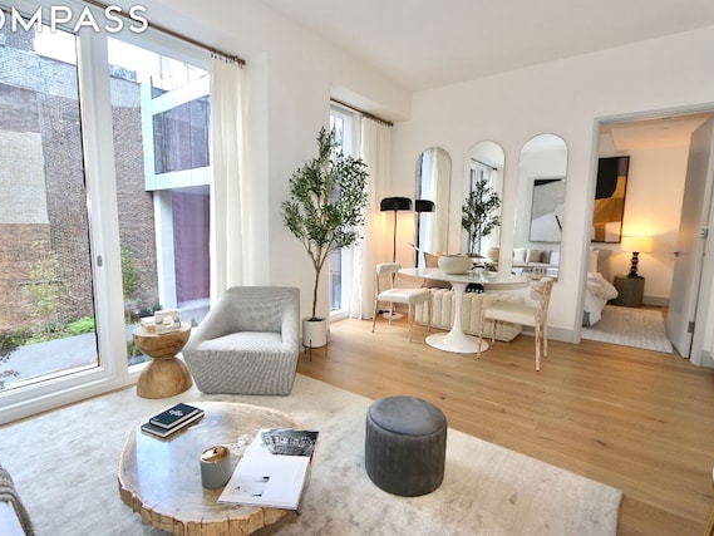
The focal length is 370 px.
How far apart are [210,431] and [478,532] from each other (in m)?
1.24

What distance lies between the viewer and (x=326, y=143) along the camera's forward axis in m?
3.61

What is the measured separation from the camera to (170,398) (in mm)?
2629

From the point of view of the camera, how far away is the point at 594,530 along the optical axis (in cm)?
161

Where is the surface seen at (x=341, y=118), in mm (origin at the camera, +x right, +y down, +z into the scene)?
(-201, -1924, 4737)

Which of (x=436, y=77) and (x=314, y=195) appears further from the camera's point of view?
(x=436, y=77)

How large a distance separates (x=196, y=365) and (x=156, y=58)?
2459 mm

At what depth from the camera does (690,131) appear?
17.4 ft

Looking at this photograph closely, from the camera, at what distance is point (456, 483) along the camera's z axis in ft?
6.12

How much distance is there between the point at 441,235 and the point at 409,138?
4.70 feet

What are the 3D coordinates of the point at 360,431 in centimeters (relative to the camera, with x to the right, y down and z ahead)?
(2, 102, 231)

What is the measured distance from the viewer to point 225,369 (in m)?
2.60

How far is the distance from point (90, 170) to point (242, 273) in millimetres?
1437

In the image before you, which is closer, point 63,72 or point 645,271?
point 63,72

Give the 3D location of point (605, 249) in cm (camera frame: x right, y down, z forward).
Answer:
(433, -33, 663)

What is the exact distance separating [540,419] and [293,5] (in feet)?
12.2

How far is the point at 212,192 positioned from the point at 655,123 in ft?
18.3

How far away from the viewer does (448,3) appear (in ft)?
9.89

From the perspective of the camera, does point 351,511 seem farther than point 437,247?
No

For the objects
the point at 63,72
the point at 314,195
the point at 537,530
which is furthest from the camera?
the point at 314,195

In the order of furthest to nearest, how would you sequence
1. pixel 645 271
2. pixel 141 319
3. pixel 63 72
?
1. pixel 645 271
2. pixel 141 319
3. pixel 63 72

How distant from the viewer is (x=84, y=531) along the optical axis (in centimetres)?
148

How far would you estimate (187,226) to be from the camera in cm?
320
